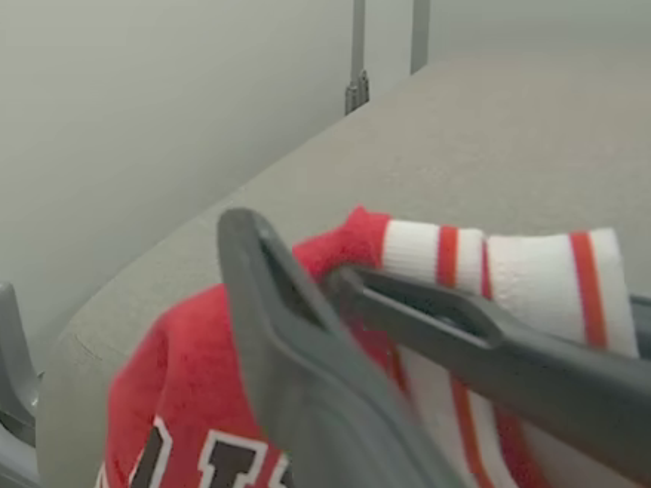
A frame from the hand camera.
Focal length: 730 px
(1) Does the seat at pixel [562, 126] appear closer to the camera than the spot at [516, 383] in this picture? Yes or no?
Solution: No.
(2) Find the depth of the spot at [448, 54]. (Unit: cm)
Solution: 140.5 centimeters.
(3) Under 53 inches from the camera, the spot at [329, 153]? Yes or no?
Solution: Yes.
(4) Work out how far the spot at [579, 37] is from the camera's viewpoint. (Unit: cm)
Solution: 132.7 centimeters.
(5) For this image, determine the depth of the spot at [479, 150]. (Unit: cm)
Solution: 81.4 centimeters.
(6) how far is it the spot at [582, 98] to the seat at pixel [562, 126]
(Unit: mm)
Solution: 108 millimeters.
